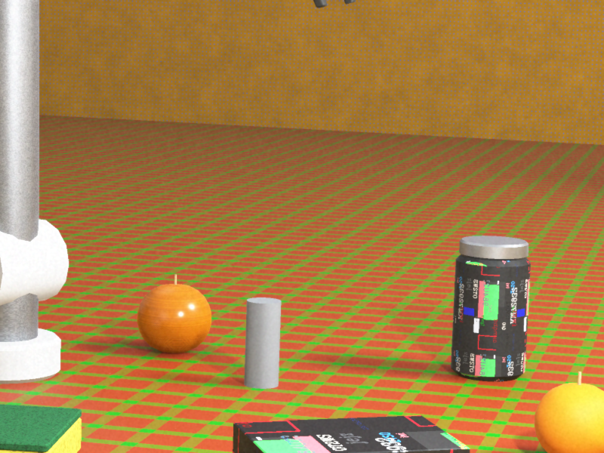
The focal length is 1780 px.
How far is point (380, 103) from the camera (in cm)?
461.0
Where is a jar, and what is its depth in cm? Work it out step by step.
Position in the image: (491, 308)
Edge pixels: (487, 380), (494, 236)
Size in pixels = sqrt((494 - 487)^2 + (380 - 236)^2) = 144 px
Real size ≈ 13.8 cm
Distance from the camera = focal length * real size / size in pixels = 1780 * 13.8 / 144 = 170.6 cm
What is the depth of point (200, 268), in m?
2.31
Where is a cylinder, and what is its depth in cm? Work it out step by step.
Position in the image: (262, 343)
Edge pixels: (261, 388), (264, 297)
Size in pixels = sqrt((264 - 261)^2 + (388 - 297)^2) = 91 px
Real size ≈ 8.3 cm
Distance from the camera = focal length * real size / size in pixels = 1780 * 8.3 / 91 = 162.4 cm
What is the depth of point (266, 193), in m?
3.17
